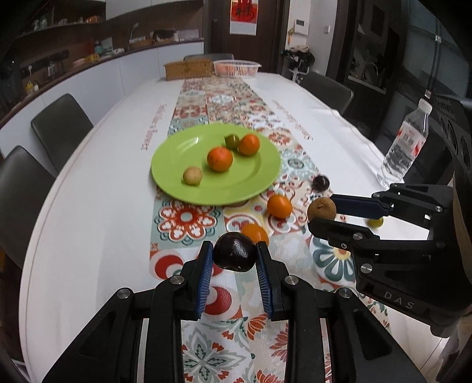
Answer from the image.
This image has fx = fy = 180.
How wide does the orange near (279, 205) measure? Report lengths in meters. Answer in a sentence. The width across the orange near (279, 205) works out to 0.035 m.
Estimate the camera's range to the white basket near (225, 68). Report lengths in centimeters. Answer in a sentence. Measured from the camera, the white basket near (225, 68) is 75.5 cm away.
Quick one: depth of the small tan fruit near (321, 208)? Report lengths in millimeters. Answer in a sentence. From the viewpoint of this photo, the small tan fruit near (321, 208) is 141 mm away.
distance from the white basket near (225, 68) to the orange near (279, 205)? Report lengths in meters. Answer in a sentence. The 3D distance between the white basket near (225, 68) and the orange near (279, 205) comes to 0.871 m.
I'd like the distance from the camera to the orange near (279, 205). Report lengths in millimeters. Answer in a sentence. Looking through the camera, the orange near (279, 205) is about 229 mm away.
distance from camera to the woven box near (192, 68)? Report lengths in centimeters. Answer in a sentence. Measured from the camera, the woven box near (192, 68) is 75.2 cm away.
